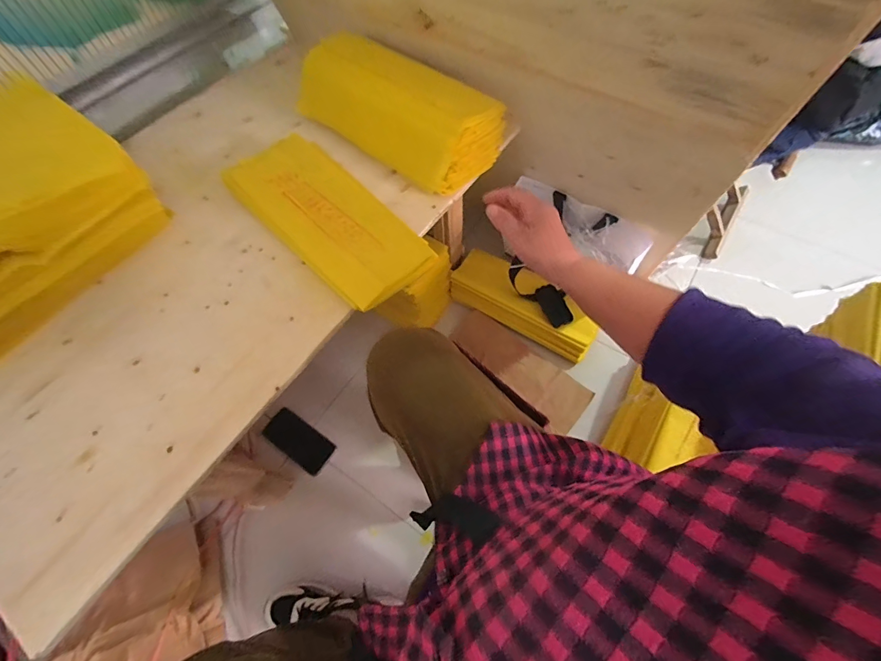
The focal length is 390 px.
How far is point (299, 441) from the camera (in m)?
0.865
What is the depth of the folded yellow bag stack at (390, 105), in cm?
69.0
